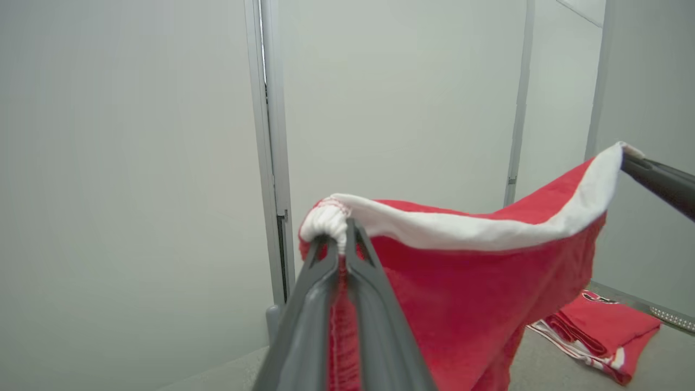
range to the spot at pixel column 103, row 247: 51.5 cm.
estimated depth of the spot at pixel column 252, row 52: 57.4 cm.
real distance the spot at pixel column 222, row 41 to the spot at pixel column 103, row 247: 48.3 cm.
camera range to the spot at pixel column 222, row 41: 54.2 cm.
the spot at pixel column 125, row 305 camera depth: 55.4 cm.
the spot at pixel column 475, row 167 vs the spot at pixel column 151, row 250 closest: The spot at pixel column 151, row 250.
